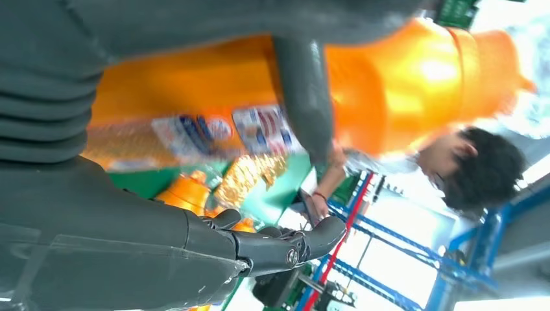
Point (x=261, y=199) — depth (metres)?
0.653
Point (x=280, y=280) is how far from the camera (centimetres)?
84.9
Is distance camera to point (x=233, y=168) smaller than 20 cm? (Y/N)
N
